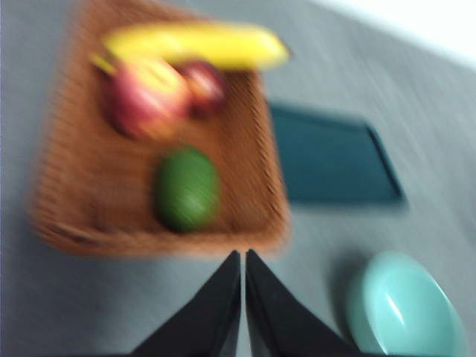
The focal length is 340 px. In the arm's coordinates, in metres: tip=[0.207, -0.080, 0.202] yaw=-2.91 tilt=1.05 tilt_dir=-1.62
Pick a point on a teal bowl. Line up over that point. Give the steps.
Teal bowl: at (399, 312)
Spot straight below the gripper: (144, 347)
Gap right in the image ≈ 0.270 m
Gap up in the image ≈ 0.050 m
Image right, in the arm's axes = (cos(yaw), sin(yaw)) = (cos(-2.91), sin(-2.91)) = (-0.973, -0.230)
Image up, in the arm's axes = (-sin(yaw), cos(yaw)) = (0.230, -0.973)
Move = gap right × image right + gap up × image up = 0.270 × (-0.973, -0.230) + 0.050 × (0.230, -0.973) = (-0.251, -0.111) m
Goal = tip + move = (0.207, -0.080) + (-0.251, -0.111) = (-0.044, -0.191) m
Length of the move = √((-0.251)² + (-0.111)²) = 0.274 m
Lined up before moving (within 0.02 m)? 0.274 ≥ 0.02, so no
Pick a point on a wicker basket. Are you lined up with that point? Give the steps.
Wicker basket: at (91, 208)
Spot straight below the gripper: (144, 347)
Gap right in the image ≈ -0.063 m
Gap up in the image ≈ 0.099 m
Image right, in the arm's axes = (cos(yaw), sin(yaw)) = (cos(-2.91), sin(-2.91)) = (-0.973, -0.230)
Image up, in the arm's axes = (-sin(yaw), cos(yaw)) = (0.230, -0.973)
Move = gap right × image right + gap up × image up = -0.063 × (-0.973, -0.230) + 0.099 × (0.230, -0.973) = (0.084, -0.082) m
Goal = tip + move = (0.207, -0.080) + (0.084, -0.082) = (0.291, -0.162) m
Length of the move = √(0.084² + (-0.082)²) = 0.117 m
Lined up (within 0.02 m)? 0.117 ≥ 0.02, so no
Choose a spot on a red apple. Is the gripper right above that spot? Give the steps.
Red apple: at (149, 92)
Spot straight below the gripper: (144, 347)
Gap right in the image ≈ -0.041 m
Gap up in the image ≈ 0.181 m
Image right, in the arm's axes = (cos(yaw), sin(yaw)) = (cos(-2.91), sin(-2.91)) = (-0.973, -0.230)
Image up, in the arm's axes = (-sin(yaw), cos(yaw)) = (0.230, -0.973)
Move = gap right × image right + gap up × image up = -0.041 × (-0.973, -0.230) + 0.181 × (0.230, -0.973) = (0.082, -0.167) m
Goal = tip + move = (0.207, -0.080) + (0.082, -0.167) = (0.289, -0.247) m
Length of the move = √(0.082² + (-0.167)²) = 0.186 m
Lined up (within 0.02 m)? 0.186 ≥ 0.02, so no
